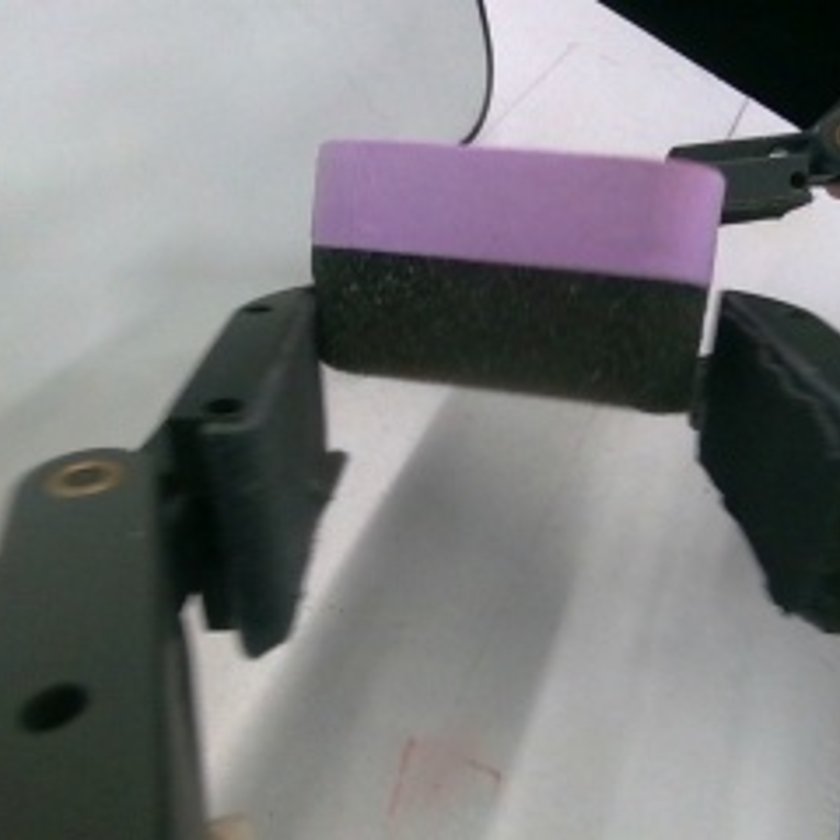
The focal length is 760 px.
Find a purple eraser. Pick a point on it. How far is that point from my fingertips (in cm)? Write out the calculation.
Where the fingertips would meet: at (502, 387), depth ≈ 10.8 cm
Purple eraser: at (589, 215), depth ≈ 10.1 cm
Forward = object depth - fingertip depth = 10.1 - 10.8 = -0.7 cm
Right of the fingertips ≈ 1.1 cm
Down from the fingertips ≈ -2.3 cm
Straight-line distance = √(forward² + right² + down²) = √((-0.7)² + 1.1² + (-2.3)²) = 2.6 cm
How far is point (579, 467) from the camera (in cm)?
23.8
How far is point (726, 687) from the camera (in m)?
0.214
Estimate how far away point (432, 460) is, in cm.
21.9
